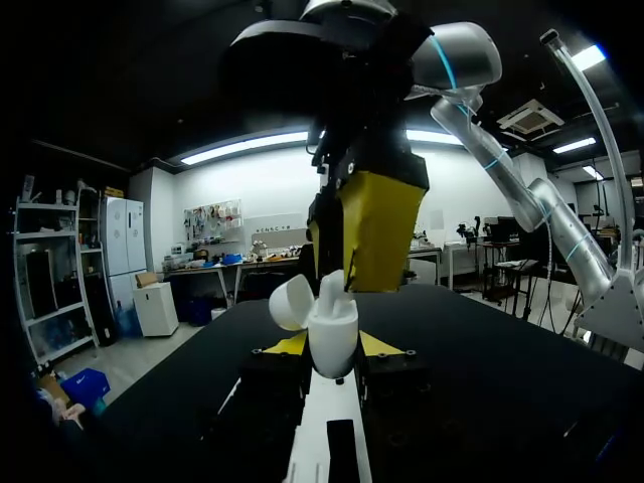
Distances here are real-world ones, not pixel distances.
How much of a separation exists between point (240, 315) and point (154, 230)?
10.887 feet

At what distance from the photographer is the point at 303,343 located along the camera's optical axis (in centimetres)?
9.7

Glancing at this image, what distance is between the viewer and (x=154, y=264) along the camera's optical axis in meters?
2.411

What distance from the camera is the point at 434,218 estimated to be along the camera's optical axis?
9.262 feet

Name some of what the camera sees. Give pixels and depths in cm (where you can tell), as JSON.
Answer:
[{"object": "earbud stem", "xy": [334, 288], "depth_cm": 9.7}, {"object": "white earbud case", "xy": [332, 336]}]

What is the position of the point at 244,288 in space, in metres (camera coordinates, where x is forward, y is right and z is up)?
(2.686, -1.268, -0.477)

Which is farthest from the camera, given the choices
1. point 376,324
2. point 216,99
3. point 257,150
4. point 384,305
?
point 257,150

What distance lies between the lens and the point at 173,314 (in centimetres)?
202.8

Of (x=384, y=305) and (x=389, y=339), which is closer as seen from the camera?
(x=389, y=339)

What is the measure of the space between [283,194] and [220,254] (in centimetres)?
136.4

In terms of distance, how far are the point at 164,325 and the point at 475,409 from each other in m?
2.803

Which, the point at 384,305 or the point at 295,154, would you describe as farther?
the point at 295,154

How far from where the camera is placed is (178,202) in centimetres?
295.7

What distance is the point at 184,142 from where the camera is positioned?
2470 millimetres

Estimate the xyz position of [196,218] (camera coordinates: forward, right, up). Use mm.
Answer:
(2979, -2354, 581)

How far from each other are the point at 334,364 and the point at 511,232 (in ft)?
13.643

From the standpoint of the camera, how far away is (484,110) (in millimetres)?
2490

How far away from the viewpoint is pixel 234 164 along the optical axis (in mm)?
3016
